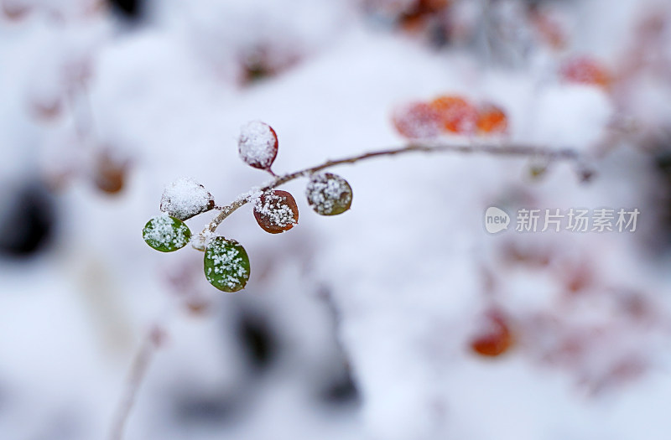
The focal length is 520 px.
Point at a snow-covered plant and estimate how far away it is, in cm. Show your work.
Position in the image: (280, 202)
Edges: (143, 235), (575, 152)
Apparent size = √((575 - 143)² + (235 - 152)²) = 440 px
Physical size ≈ 12.0 cm
Distance = focal length × physical size / apparent size = 520 × 12.0 / 440 = 14.2 cm
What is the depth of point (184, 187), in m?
0.139
